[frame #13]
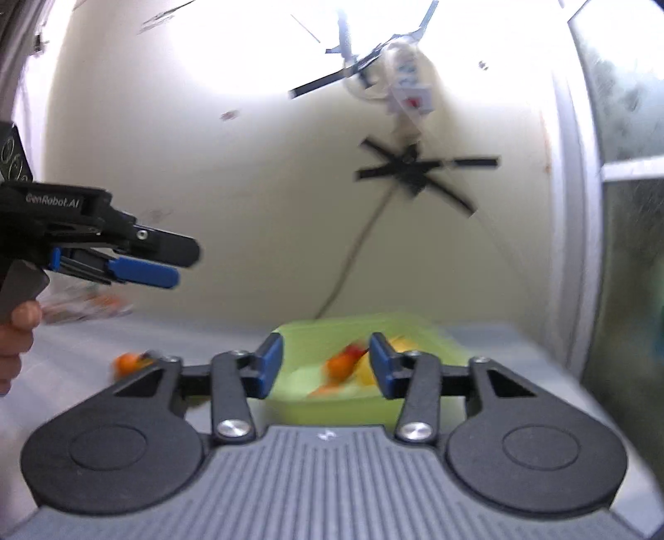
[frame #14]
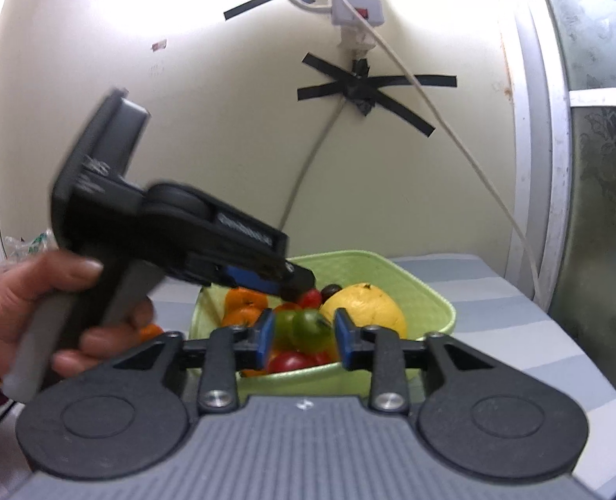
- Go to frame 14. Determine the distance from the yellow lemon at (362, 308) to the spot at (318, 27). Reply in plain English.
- That's roughly 38.9cm.
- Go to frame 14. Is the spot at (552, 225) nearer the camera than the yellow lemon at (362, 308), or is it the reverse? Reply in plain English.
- That would be the yellow lemon at (362, 308).
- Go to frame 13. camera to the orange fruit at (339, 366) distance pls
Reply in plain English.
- That's 31.8cm.
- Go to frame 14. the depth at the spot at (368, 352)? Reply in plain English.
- 9.8cm from the camera.
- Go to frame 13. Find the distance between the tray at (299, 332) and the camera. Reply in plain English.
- 37.3cm from the camera.
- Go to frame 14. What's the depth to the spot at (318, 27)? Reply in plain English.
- Its depth is about 33.3cm.
